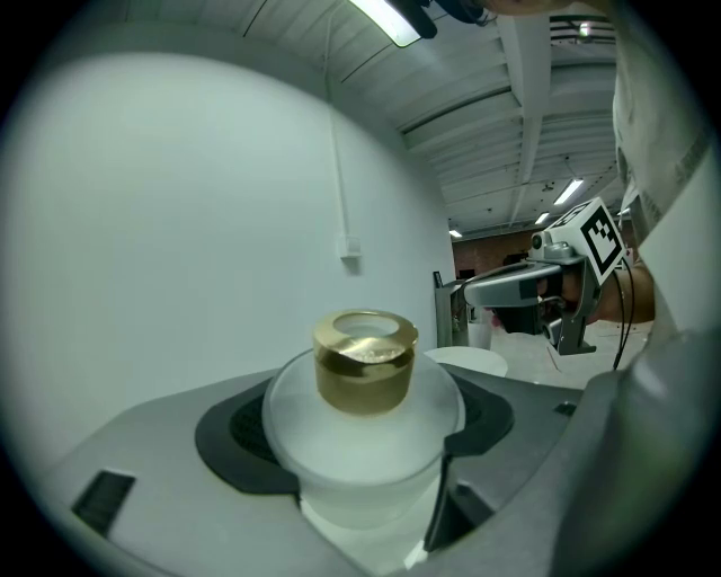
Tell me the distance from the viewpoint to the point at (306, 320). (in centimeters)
53.3
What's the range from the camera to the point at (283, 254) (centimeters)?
48.4
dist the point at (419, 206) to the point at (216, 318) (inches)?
60.2
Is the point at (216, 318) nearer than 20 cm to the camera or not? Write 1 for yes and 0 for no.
0
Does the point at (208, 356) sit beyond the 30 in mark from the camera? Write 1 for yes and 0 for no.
0
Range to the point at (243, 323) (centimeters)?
38.7
